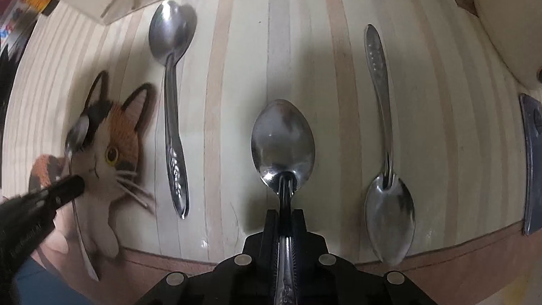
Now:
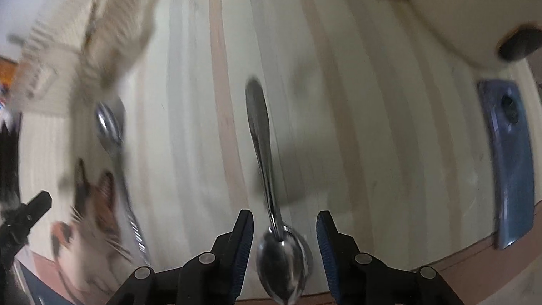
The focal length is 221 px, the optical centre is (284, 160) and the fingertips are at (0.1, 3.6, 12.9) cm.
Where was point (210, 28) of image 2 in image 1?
out of view
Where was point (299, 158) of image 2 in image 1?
[411, 107]
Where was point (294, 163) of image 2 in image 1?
[408, 110]
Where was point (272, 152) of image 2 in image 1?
[390, 95]
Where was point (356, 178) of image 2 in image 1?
[450, 137]
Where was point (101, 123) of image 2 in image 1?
[166, 20]
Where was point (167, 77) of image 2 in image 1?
out of view
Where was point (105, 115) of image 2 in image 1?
[175, 12]
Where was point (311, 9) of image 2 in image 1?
out of view
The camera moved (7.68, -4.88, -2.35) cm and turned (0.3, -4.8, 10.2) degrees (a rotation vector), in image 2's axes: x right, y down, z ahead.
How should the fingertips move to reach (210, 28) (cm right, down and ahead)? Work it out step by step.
Match in image 1: out of view, so can't triangulate
Depth by eye ≈ 15.5 cm
Right of the camera ≈ -6.3 cm
Down from the camera ≈ -11.2 cm
Offset = (right, down, depth) - fingertips = (-6.3, -11.2, 15.5) - (0.1, 3.6, 12.9) = (-6.4, -14.8, 2.6) cm
Between the fingers? no
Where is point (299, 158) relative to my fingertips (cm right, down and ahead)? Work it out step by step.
Match in image 1: (411, 107)
Lens distortion: too large to triangulate
Depth by eye ≈ 14.2 cm
Right of the camera = (x - centre x) · depth / focal length = (299 - 284) · 14.2 / 221 = 1.0 cm
Down from the camera = (y - centre y) · depth / focal length = (158 - 160) · 14.2 / 221 = -0.1 cm
Offset = (right, down, depth) - fingertips = (1.0, -0.1, 14.2) - (0.1, 3.6, 12.9) = (0.9, -3.7, 1.3) cm
Between the fingers? no
